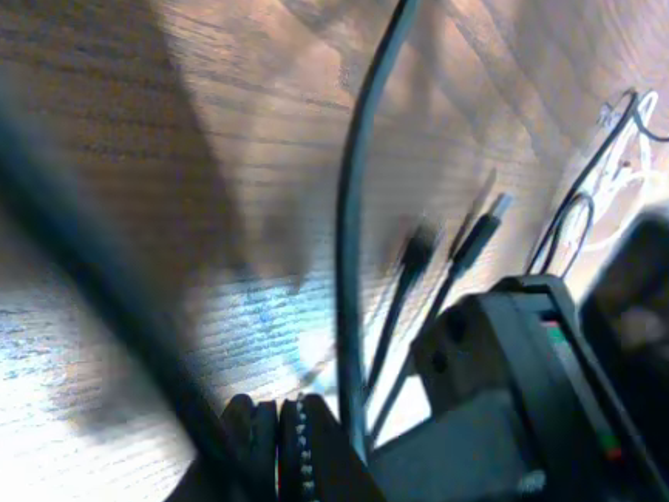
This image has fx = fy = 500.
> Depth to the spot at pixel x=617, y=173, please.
About 52.5 cm.
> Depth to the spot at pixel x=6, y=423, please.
About 8.7 cm.
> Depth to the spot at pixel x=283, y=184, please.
About 12.3 cm.
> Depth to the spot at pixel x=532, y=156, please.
About 28.7 cm.
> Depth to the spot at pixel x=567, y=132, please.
About 32.6 cm.
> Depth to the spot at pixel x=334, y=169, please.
About 13.7 cm.
